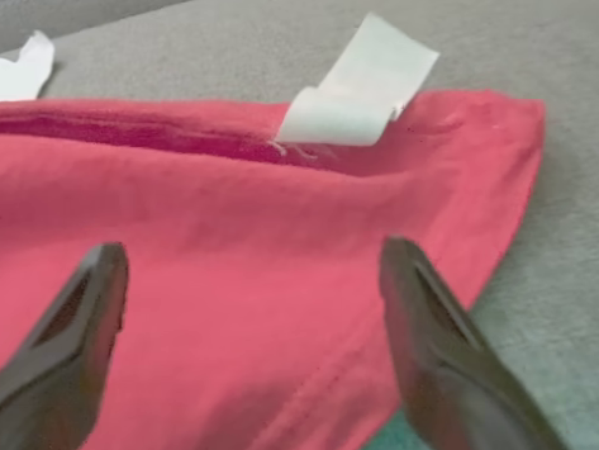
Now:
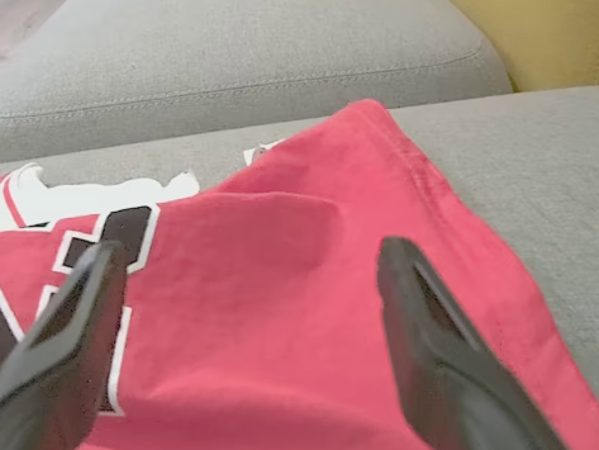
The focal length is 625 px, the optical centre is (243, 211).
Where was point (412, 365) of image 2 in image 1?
on the gripper
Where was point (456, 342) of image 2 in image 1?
on the gripper
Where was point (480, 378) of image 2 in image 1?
on the gripper
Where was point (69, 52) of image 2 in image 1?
out of view
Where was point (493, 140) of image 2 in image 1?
out of view
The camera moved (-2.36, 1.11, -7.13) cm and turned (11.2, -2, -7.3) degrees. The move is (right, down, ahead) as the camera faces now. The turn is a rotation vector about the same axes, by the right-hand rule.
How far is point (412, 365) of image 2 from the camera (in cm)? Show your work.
Match in image 1: it moves with the camera, so can't triangulate
Estimated depth ≈ 8.5 cm
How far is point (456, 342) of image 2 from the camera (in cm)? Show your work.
Match in image 1: it moves with the camera, so can't triangulate
Estimated depth ≈ 8.3 cm
